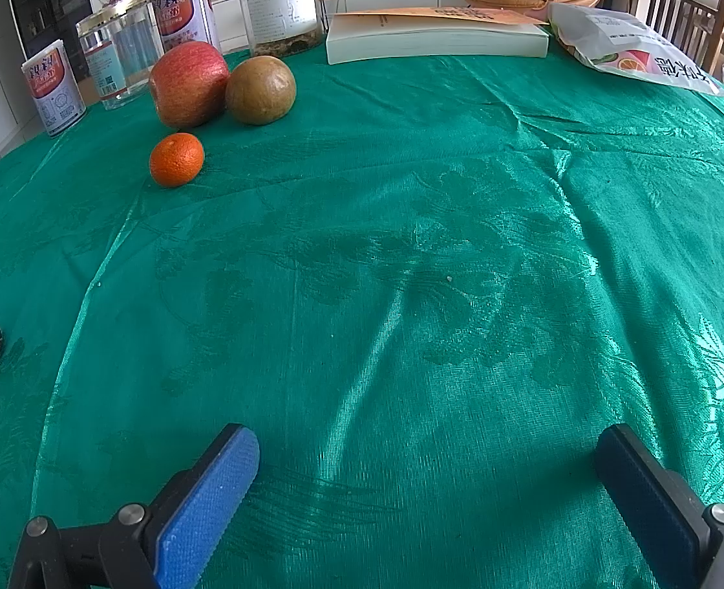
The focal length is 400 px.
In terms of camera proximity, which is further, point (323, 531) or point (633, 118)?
point (633, 118)

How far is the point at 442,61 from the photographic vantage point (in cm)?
29.9

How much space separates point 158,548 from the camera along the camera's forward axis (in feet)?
0.190

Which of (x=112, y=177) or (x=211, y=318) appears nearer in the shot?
(x=211, y=318)

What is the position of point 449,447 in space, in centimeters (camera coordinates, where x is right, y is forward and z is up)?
(2.4, 10.7, -4.4)

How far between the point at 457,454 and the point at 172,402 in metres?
0.099

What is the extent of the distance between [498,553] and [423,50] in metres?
0.366

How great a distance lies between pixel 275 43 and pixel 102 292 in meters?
0.314

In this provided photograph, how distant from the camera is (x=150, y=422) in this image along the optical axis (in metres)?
0.125

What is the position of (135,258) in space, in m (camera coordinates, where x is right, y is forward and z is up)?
(-0.118, 0.182, 0.019)

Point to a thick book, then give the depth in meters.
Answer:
[436, 38], 0.300 meters

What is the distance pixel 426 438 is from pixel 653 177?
0.640 feet

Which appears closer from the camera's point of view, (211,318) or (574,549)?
(574,549)

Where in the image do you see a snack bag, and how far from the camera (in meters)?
(633,46), 0.242 meters

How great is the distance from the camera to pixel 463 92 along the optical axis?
9.89 inches

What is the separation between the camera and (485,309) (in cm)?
13.6

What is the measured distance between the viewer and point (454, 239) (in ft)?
0.519

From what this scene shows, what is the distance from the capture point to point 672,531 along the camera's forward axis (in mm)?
51

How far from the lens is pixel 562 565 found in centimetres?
7.9
